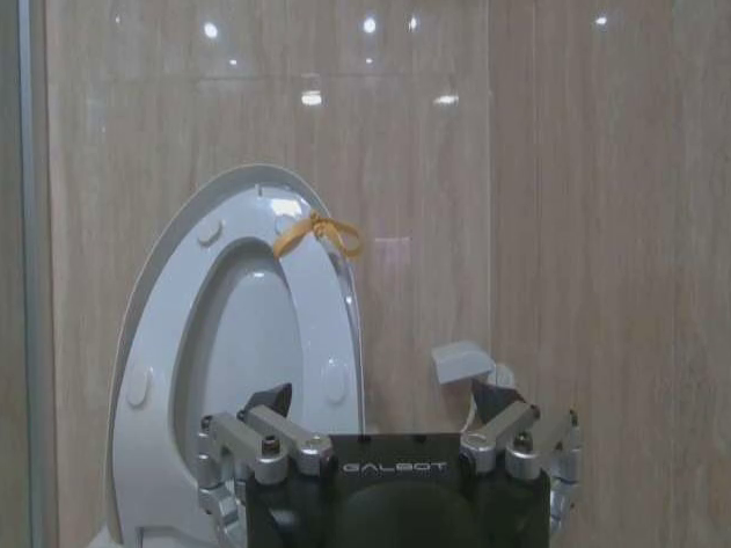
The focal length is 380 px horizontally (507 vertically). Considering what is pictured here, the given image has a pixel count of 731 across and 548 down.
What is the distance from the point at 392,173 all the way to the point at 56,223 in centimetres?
82.9

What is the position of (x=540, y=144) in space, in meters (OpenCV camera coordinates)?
(0.294, -0.164, 0.624)

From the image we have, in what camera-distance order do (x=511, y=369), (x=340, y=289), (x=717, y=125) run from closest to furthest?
(x=717, y=125)
(x=340, y=289)
(x=511, y=369)

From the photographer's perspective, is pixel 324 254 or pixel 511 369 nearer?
pixel 324 254

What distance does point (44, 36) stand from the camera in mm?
913

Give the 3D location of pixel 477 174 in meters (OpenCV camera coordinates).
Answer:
(0.272, -0.182, 0.904)

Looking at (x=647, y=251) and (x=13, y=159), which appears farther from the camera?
(x=13, y=159)

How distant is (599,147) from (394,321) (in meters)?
0.537

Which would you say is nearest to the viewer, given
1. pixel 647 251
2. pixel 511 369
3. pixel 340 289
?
pixel 647 251

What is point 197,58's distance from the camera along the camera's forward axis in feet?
2.991

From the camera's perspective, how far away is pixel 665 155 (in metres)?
0.355

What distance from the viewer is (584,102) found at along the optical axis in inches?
19.50

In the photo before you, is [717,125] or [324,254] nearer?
[717,125]

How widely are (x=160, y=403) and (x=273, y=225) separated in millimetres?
270

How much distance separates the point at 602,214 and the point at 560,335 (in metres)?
0.164

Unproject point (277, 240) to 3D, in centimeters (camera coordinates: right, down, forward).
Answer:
(-14.6, -4.2, 62.2)

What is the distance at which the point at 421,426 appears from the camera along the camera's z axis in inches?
34.97

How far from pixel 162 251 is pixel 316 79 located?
0.480 metres

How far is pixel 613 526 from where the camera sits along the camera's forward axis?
43.0 cm

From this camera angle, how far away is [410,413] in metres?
0.896

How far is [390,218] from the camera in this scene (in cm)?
91.0

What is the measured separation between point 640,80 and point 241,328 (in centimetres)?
60.6

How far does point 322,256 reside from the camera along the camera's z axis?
60.9cm
